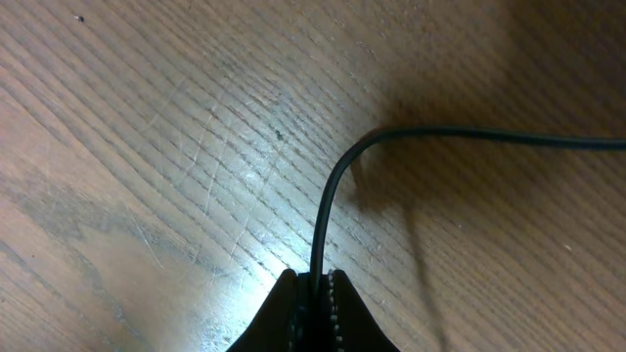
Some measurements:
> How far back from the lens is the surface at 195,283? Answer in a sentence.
The z-distance from the camera to the surface at 195,283 is 5.6 inches.
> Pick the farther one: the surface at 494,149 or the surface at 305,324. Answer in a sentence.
Out of the surface at 494,149 and the surface at 305,324, the one further from the camera is the surface at 494,149.
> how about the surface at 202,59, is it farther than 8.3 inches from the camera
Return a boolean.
false
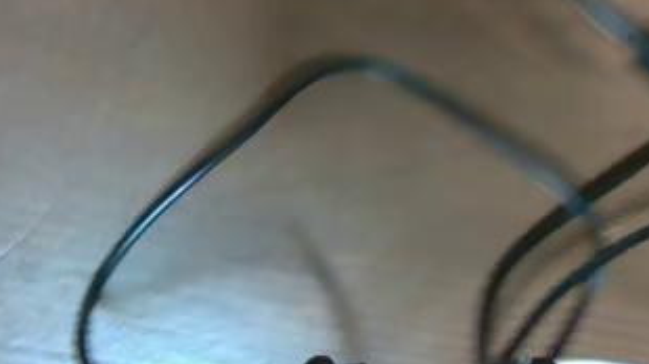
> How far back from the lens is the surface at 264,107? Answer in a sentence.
The z-distance from the camera to the surface at 264,107 is 8.2 inches.
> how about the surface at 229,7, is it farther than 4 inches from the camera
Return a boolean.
true
